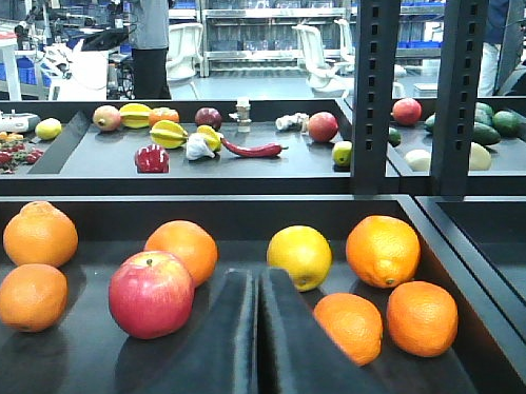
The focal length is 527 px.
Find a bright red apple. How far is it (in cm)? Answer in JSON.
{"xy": [150, 294], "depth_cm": 55.7}
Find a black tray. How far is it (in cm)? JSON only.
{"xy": [76, 383], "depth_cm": 52.3}
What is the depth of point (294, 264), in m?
0.648
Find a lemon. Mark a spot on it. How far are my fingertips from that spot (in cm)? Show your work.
Where the fingertips would meet: pixel (262, 306), depth ~ 12.0 cm
Lemon: pixel (300, 258), depth ~ 64.8 cm
Forward = object depth - fingertip depth = 64.8 - 12.0 = 52.8 cm
Right of the fingertips ~ 4.7 cm
Down from the fingertips ~ 7.2 cm
Total distance = sqrt(forward**2 + right**2 + down**2) = sqrt(52.8**2 + 4.7**2 + 7.2**2) = 53.5 cm
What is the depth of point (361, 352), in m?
0.513
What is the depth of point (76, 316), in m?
0.631
